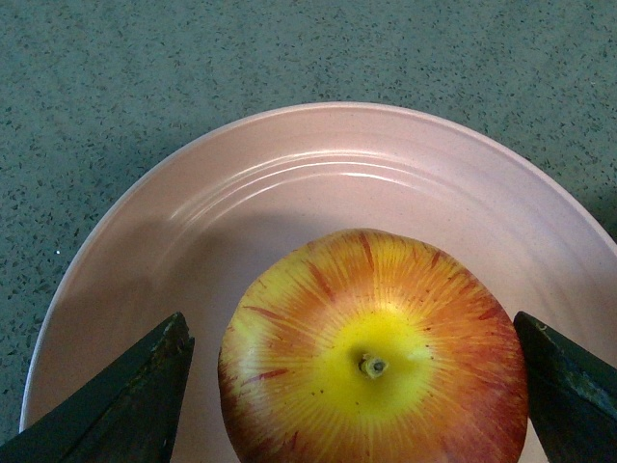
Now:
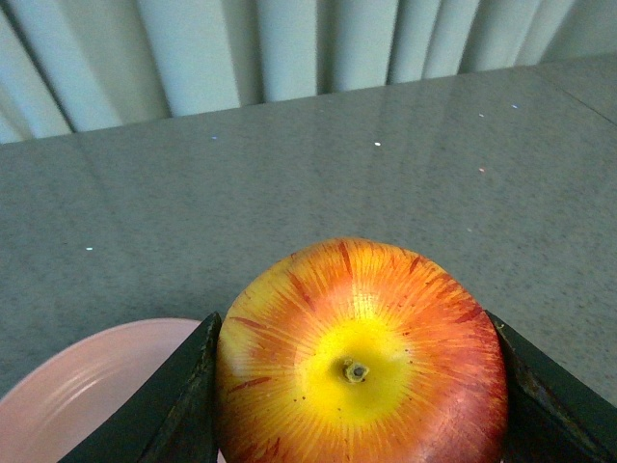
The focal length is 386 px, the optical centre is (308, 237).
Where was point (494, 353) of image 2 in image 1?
on the gripper
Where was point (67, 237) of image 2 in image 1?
out of view
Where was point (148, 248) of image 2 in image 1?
[342, 18]
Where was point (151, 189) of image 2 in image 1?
out of view
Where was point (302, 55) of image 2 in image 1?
out of view
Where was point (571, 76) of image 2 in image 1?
out of view
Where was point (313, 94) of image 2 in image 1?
out of view
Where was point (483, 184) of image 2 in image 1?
out of view
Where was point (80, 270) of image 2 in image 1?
[242, 28]
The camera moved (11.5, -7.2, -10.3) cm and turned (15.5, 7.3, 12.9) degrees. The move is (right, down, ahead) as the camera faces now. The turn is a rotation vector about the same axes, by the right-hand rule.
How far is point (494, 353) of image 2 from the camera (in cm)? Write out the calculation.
Match in image 1: it moves with the camera, so can't triangulate
Depth ≈ 8.0 cm
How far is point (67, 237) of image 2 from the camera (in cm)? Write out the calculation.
Match in image 1: out of view, so can't triangulate
Depth ≈ 36.2 cm
